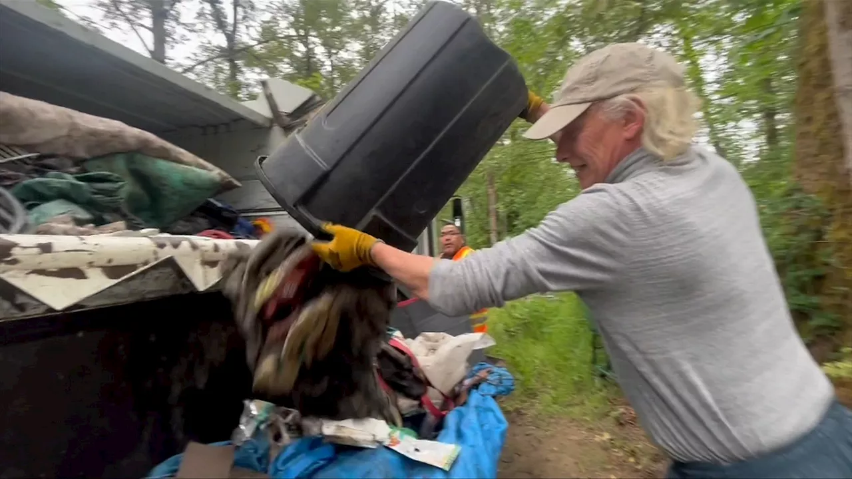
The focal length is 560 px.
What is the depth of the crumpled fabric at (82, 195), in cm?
168.0
